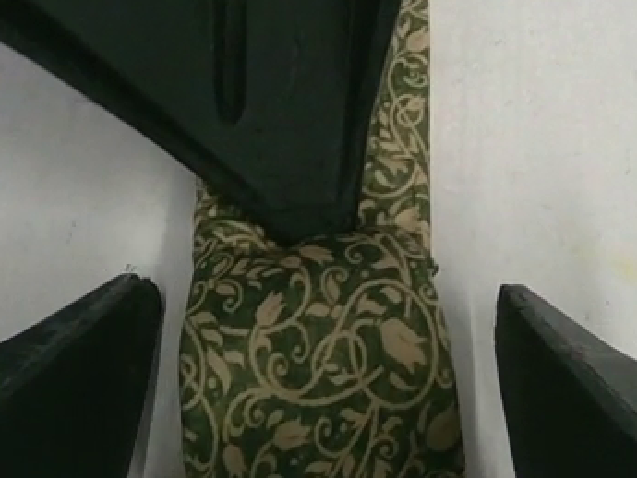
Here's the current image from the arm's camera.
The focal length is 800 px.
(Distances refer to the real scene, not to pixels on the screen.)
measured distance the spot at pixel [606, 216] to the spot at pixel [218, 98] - 0.100 m
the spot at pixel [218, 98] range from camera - 0.121 m
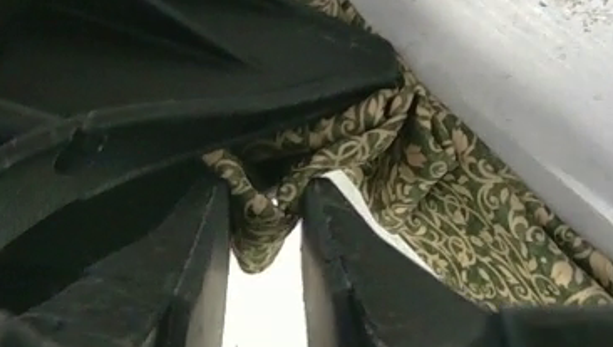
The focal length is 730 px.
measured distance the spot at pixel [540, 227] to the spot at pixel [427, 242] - 0.031 m
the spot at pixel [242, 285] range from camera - 0.277 m
